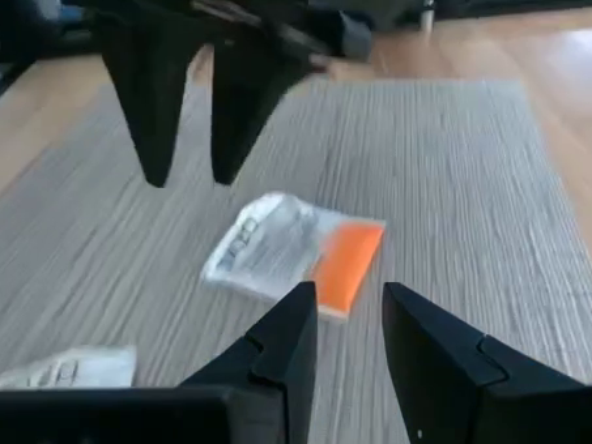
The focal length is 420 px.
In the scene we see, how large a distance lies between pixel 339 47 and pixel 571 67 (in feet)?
0.81

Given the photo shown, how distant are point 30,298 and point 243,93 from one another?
0.15m

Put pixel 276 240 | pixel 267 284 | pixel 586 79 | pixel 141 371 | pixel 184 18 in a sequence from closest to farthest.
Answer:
pixel 184 18, pixel 141 371, pixel 267 284, pixel 276 240, pixel 586 79

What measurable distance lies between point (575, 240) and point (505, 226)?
0.115 feet

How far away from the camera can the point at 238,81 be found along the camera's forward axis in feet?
0.71

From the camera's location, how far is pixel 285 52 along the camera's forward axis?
8.13 inches

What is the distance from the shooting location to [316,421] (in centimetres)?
16.4

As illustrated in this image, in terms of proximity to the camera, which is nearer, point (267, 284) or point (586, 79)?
point (267, 284)

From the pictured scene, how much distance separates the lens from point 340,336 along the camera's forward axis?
18.9 centimetres

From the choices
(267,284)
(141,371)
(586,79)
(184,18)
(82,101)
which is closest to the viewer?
(184,18)

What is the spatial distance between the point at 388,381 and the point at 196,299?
10.0 cm

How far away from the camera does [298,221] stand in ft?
0.81

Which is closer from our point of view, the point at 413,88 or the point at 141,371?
the point at 141,371

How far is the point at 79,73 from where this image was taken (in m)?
0.43

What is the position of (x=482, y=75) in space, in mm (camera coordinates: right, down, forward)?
(158, -124, 351)

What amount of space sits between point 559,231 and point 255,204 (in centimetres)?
17.1

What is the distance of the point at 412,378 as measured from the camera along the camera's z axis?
0.08 meters

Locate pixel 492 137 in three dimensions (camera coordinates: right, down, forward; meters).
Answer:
(0.135, -0.058, 0.285)

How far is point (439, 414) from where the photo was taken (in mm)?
69

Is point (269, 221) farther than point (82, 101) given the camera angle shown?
No

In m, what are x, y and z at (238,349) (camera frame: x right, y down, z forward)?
(-0.009, 0.021, 0.069)

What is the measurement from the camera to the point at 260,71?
0.21 m

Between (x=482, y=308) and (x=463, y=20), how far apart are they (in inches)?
14.52
